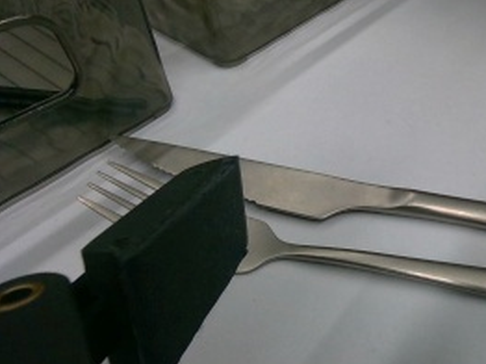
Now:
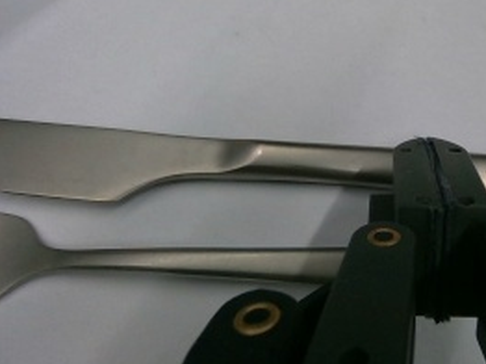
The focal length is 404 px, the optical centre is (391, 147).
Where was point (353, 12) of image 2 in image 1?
[466, 111]
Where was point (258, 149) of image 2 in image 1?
[412, 195]
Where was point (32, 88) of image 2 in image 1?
[265, 144]
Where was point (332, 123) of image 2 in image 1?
[457, 184]
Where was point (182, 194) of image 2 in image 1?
[361, 219]
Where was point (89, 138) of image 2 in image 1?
[301, 177]
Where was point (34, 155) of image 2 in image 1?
[270, 184]
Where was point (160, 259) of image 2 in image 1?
[351, 257]
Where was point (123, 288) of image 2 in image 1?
[328, 274]
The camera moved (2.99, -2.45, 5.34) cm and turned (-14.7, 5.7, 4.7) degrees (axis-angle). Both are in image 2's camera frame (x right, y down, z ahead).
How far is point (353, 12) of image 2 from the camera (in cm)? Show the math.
In image 1: (466, 111)
Lens distortion: small
With the camera's turn undone = (466, 111) rotated by (14.7, -5.7, -4.7) degrees = (420, -2)
Parallax in x = 420 - 353 = 67 px
Pixels from centre = 420 - 391 = 29 px
Depth = (focal length · move right - pixels from centre · move ahead) / parallax = (404 · 2.99 - 29 · 5.34) / 67 = (1207.96 - 154.86) / 67 = 1053.1 / 67 = 15.7 cm
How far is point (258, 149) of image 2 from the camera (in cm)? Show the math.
In image 1: (412, 195)
Lens distortion: small
With the camera's turn undone = (412, 195) rotated by (14.7, -5.7, -4.7) degrees = (371, 91)
Parallax in x = 371 - 258 = 113 px
Pixels from centre = 371 - 391 = -20 px
Depth = (focal length · move right - pixels from centre · move ahead) / parallax = (404 · 2.99 - (-20) · 5.34) / 113 = (1207.96 - (-106.8)) / 113 = 1314.76 / 113 = 11.6 cm
